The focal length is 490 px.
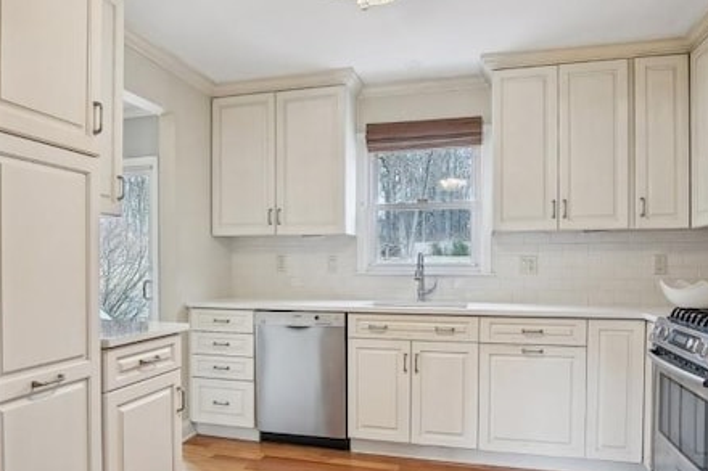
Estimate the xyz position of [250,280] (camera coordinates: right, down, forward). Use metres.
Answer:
(-0.84, 0.37, 3.96)

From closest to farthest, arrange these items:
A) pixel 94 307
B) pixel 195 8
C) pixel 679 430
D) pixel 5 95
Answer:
1. pixel 5 95
2. pixel 94 307
3. pixel 679 430
4. pixel 195 8

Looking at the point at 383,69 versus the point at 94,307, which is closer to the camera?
the point at 94,307

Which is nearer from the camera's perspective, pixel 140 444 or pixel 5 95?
pixel 5 95

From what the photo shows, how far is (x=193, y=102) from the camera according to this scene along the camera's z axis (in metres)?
3.55

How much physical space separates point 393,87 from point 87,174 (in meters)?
2.51

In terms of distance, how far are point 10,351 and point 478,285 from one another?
2.81 m

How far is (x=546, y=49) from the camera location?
10.1ft

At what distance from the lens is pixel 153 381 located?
2.02 m

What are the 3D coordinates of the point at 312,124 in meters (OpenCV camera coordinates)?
(-0.29, -0.78, 3.55)

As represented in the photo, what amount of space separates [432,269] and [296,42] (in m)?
1.77

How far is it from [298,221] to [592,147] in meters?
1.99

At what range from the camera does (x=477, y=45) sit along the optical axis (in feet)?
10.0

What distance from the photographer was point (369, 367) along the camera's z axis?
3.04 m

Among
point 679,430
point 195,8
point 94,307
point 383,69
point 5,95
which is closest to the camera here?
point 5,95

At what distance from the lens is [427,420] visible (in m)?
2.94

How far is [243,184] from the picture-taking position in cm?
368

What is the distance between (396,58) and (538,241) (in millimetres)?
1563

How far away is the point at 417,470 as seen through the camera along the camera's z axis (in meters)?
2.83

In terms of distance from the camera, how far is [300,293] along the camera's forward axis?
385 cm

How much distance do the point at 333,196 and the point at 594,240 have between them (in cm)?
179

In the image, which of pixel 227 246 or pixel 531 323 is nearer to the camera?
pixel 531 323

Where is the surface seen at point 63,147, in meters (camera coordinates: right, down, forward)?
(-0.95, -0.29, 1.63)
